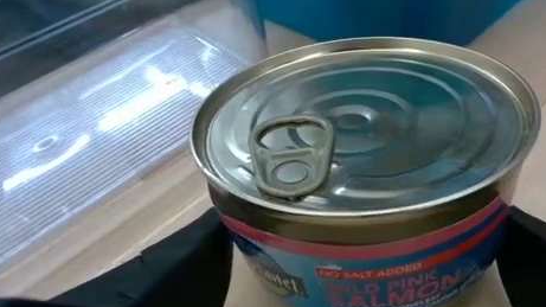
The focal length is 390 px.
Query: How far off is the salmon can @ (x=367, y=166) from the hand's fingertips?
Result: 28 millimeters
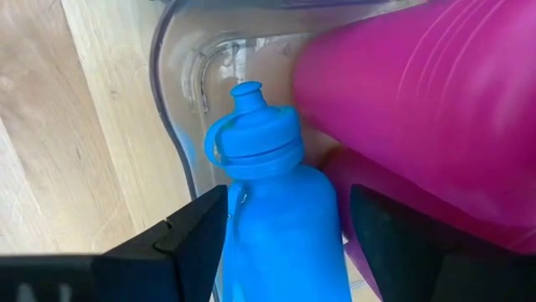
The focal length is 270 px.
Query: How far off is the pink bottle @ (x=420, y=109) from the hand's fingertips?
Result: 55 millimeters
